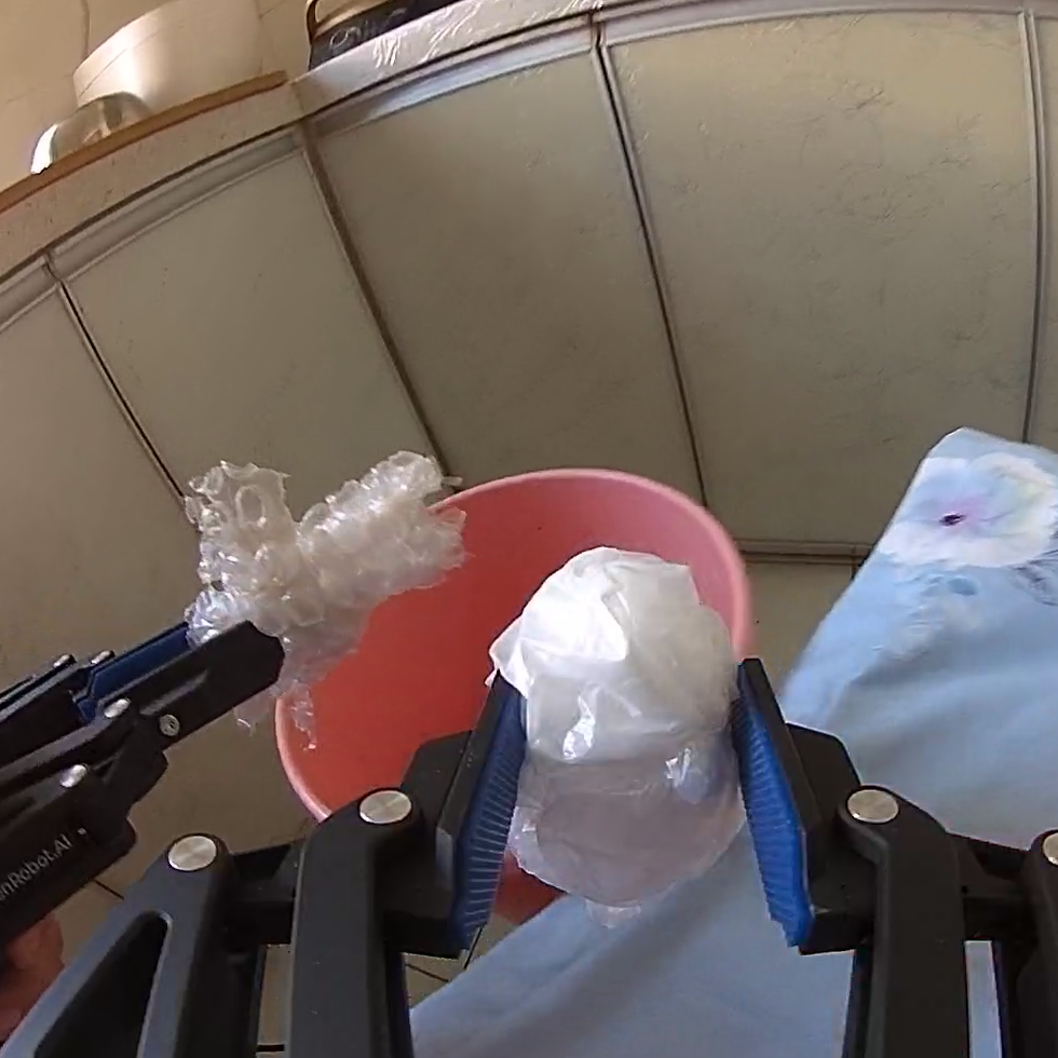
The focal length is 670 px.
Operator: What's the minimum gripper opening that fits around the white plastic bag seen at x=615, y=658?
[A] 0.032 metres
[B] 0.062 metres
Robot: A
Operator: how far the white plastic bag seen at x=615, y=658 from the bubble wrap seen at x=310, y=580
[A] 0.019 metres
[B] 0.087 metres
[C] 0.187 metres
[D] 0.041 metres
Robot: B
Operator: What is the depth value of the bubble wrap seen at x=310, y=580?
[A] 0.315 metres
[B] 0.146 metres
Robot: B
